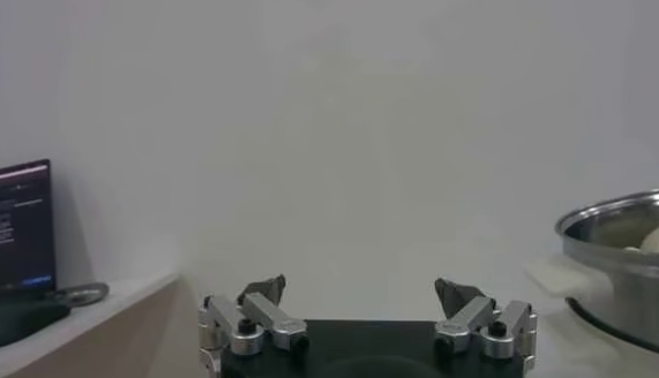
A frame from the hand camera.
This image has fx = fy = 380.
From where the picture was taken, the point at x=191, y=8 is about 70.7 centimeters away.
From where the picture was taken, the point at x=270, y=73 is about 69.4 centimeters away.
From where the picture was taken, the point at x=591, y=174 is about 62.2 centimeters away.
From where the picture was taken, the point at x=614, y=205 is about 42.5 centimeters away.
From where the picture was taken, the point at x=389, y=16 is about 65.8 centimeters away.
